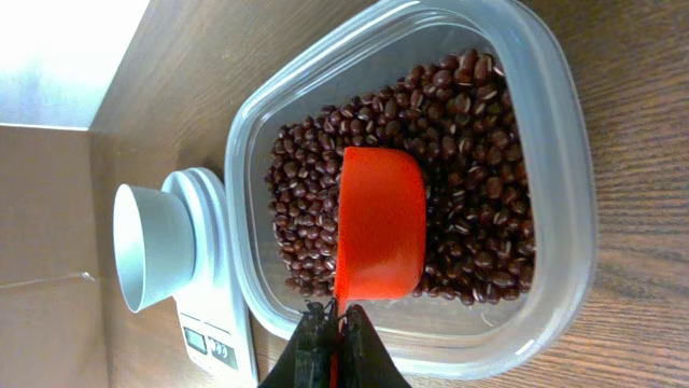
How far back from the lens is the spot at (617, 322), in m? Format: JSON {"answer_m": 0.129}
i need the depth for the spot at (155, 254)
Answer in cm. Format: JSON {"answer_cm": 29.2}
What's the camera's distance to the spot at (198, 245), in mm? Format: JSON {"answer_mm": 320}
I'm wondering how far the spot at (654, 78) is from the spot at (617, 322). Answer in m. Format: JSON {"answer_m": 0.088}
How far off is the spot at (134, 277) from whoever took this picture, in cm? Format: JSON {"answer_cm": 36.1}
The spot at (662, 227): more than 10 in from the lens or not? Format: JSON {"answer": false}
